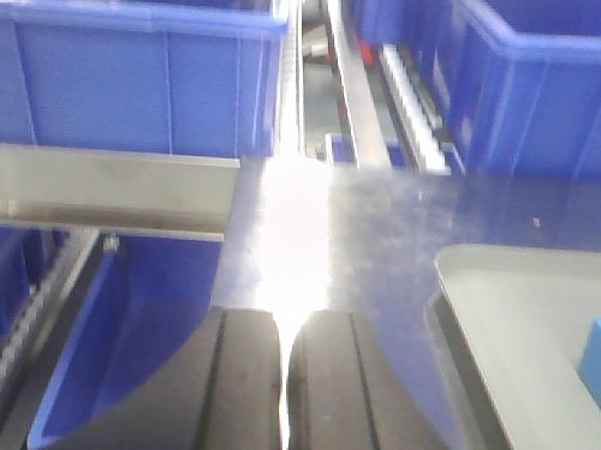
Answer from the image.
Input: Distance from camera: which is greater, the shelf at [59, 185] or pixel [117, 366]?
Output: Pixel [117, 366].
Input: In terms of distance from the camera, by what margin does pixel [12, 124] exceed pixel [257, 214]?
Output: 9.2 centimetres.
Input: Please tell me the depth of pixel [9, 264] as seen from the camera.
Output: 102.3 centimetres.
